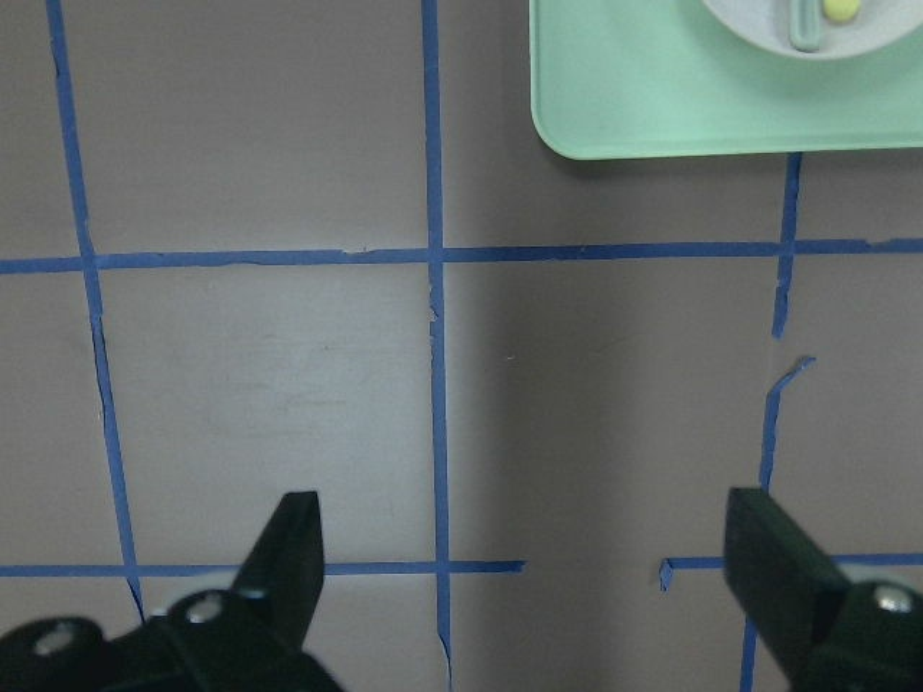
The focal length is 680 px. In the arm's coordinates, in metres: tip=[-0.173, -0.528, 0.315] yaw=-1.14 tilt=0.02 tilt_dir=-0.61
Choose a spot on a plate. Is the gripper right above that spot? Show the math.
Plate: pixel (883, 22)
Spot straight below the gripper: (493, 309)
Offset right in the picture ≈ 0.248 m
Offset up in the picture ≈ 0.181 m
Picture right, in the arm's axes = (cos(yaw), sin(yaw)) = (cos(-1.14), sin(-1.14)) = (0.418, -0.909)
Picture up, in the arm's axes = (-sin(yaw), cos(yaw)) = (0.909, 0.418)
Move = offset right × picture right + offset up × picture up = 0.248 × (0.418, -0.909) + 0.181 × (0.909, 0.418) = (0.268, -0.150) m
Goal = tip + move = (-0.173, -0.528) + (0.268, -0.150) = (0.095, -0.678) m
Length of the move = √(0.268² + (-0.150)²) = 0.307 m
Lined up (within 0.02 m)? 0.307 ≥ 0.02, so no
